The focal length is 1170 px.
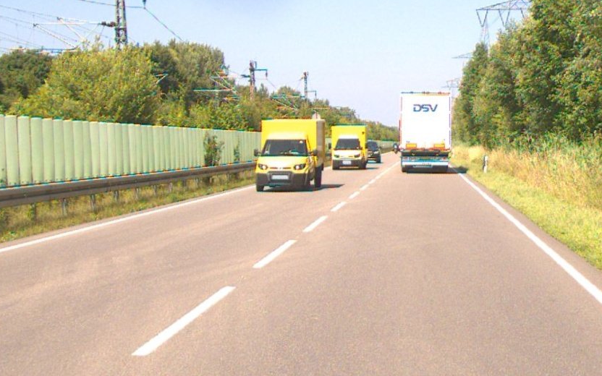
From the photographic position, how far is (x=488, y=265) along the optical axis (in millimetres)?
14546

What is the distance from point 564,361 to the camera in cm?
816

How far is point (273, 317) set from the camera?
10.5 m

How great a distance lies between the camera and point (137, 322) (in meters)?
10.3

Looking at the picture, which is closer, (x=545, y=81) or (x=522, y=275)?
(x=522, y=275)

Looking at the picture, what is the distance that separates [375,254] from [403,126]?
42035 mm

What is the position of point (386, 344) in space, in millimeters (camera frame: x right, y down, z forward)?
(667, 1158, 9104)

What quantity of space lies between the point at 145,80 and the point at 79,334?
3228cm

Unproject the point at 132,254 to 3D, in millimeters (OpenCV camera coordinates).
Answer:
(-2307, 867, 16606)

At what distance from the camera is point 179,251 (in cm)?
1691

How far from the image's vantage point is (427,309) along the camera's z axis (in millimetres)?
10759

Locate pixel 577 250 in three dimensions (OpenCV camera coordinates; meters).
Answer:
(3.95, 0.86, 16.52)

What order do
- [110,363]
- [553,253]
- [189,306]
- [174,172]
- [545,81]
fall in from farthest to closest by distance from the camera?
[545,81]
[174,172]
[553,253]
[189,306]
[110,363]

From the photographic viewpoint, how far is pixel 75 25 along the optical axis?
6649 cm

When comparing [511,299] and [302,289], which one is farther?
[302,289]

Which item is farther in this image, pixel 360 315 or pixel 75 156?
pixel 75 156

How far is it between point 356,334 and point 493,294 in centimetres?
272

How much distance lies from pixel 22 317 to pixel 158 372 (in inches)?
117

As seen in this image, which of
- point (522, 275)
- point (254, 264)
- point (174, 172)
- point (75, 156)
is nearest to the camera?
point (522, 275)

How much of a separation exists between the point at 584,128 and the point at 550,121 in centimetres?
811

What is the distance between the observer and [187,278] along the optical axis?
1353 centimetres

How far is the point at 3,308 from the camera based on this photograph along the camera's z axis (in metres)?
11.3

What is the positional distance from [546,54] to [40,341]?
4343 centimetres
